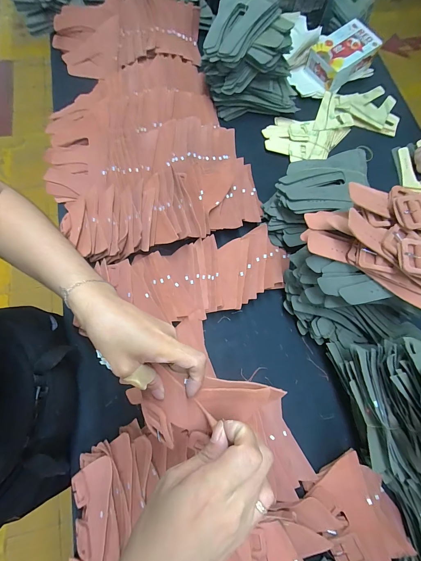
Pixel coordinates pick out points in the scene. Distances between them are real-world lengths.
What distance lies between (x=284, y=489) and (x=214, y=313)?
1.043 ft

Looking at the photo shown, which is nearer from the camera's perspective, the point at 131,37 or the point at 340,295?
the point at 340,295

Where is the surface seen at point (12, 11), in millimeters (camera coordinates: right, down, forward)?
(-1321, -1793, 1797)

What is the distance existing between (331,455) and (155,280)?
1.509 ft

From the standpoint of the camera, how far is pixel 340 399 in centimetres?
52.1

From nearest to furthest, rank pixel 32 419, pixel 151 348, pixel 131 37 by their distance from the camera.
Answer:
1. pixel 151 348
2. pixel 32 419
3. pixel 131 37

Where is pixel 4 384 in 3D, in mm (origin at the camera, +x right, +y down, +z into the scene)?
(-244, 123, 320)

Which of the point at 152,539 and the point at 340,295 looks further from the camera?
the point at 340,295

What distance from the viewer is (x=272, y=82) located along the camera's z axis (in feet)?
2.207

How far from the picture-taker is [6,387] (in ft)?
1.054

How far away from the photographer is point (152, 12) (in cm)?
74.7

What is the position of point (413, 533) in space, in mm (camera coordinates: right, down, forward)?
(323, 402, 428)

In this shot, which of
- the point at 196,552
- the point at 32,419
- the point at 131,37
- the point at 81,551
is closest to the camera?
the point at 196,552

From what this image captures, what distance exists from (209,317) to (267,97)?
583 mm

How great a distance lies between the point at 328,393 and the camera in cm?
52.6

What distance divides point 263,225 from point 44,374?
18.71 inches

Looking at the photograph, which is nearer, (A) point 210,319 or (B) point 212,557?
(B) point 212,557

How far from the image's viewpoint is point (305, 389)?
0.527m

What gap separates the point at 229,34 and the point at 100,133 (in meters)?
0.363

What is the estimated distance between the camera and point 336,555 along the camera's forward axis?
431mm

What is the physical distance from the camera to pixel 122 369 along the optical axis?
24.5cm

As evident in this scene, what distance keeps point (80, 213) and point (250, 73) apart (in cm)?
52.1

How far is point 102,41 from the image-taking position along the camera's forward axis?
2.404 feet
